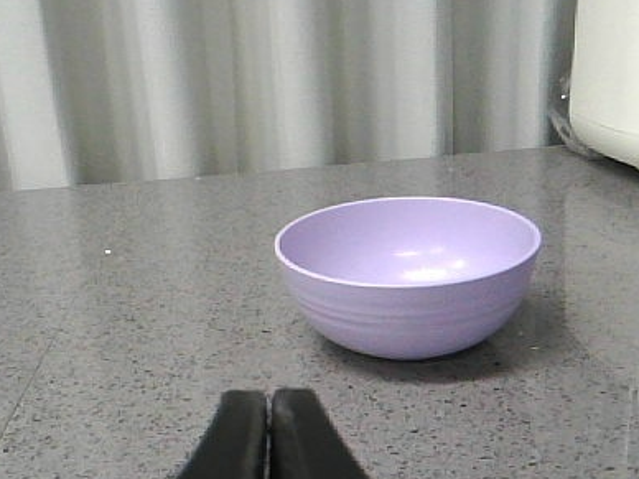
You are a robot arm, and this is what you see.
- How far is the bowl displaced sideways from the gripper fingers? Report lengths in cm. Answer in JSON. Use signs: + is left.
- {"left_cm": -7.3}
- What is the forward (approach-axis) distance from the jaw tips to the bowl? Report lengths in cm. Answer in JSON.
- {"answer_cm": 34.1}
